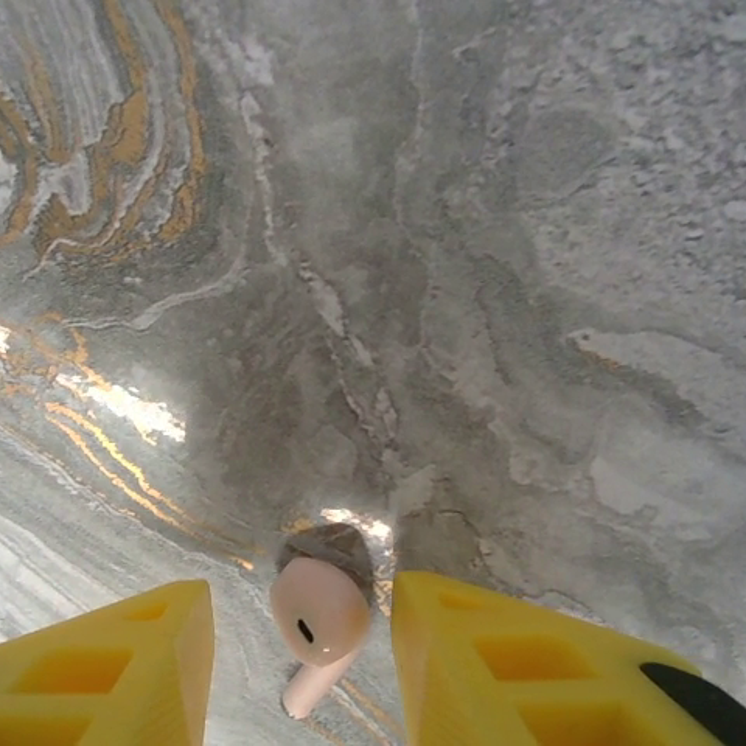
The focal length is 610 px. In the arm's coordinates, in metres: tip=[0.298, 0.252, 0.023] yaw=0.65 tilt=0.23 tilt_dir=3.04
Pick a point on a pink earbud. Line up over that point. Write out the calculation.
Pink earbud: at (319, 614)
Spot straight below the gripper: (305, 587)
Gap right in the image ≈ 0.003 m
Gap up in the image ≈ -0.003 m
Image right, in the arm's axes = (cos(yaw), sin(yaw)) = (cos(0.65), sin(0.65)) = (0.796, 0.605)
Image up, in the arm's axes = (-sin(yaw), cos(yaw)) = (-0.605, 0.796)
Move = gap right × image right + gap up × image up = 0.003 × (0.796, 0.605) + (-0.003) × (-0.605, 0.796) = (0.004, -0.001) m
Target = tip + move = (0.298, 0.252) + (0.004, -0.001) = (0.302, 0.251) m
Length of the move = √(0.004² + (-0.001)²) = 0.004 m
Lined up before moving (within 0.02 m)? 0.004 < 0.02, so yes
